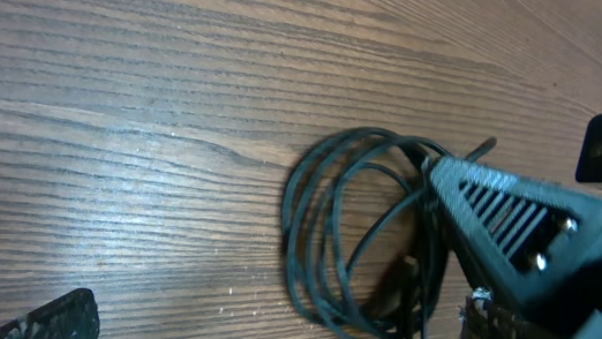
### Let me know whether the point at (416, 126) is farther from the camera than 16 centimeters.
Yes

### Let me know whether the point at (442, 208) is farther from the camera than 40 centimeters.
No

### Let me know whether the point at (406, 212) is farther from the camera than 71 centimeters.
No

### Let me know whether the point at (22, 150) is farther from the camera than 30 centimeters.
No

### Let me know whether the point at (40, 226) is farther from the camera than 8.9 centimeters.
Yes

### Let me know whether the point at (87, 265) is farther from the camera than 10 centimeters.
Yes

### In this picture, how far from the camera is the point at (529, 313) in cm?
Approx. 16.5 centimeters

